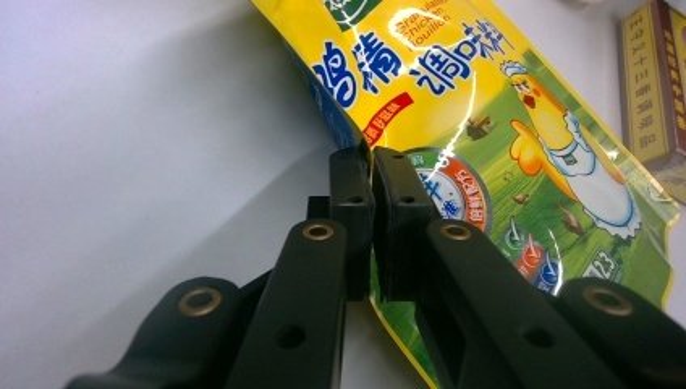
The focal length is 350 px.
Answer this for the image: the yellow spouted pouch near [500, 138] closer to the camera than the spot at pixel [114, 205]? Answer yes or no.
no
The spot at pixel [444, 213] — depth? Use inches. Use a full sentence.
In this image, the depth of the spot at pixel [444, 213] is roughly 3.8 in.
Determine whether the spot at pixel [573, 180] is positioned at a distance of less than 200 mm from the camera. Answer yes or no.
yes
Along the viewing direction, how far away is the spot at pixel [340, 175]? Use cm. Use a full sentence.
The camera is separated from the spot at pixel [340, 175] by 9.1 cm.
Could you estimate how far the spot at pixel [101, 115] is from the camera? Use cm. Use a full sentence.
Along the camera's viewing axis, the spot at pixel [101, 115] is 9.8 cm out.
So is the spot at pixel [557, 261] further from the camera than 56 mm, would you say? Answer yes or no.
yes
